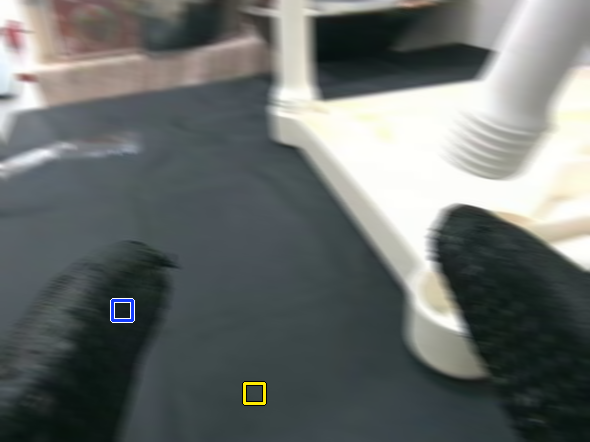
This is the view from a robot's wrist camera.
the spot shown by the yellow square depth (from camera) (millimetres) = 245
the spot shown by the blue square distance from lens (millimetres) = 77
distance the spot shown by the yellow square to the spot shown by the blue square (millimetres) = 184
